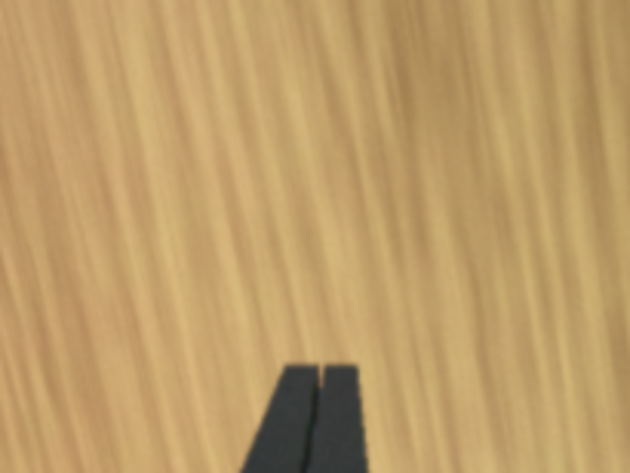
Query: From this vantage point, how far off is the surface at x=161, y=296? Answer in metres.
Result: Around 0.178 metres.
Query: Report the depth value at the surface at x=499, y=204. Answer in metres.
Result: The camera is 0.145 metres from the surface at x=499, y=204.
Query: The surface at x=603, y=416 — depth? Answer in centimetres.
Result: Approximately 15.0 centimetres.
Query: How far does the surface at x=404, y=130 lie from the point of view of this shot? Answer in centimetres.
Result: 14.8 centimetres, roughly.
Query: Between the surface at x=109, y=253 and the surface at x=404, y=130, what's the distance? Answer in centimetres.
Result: Around 7.2 centimetres, point to point.
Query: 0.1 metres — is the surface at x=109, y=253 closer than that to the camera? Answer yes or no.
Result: No.
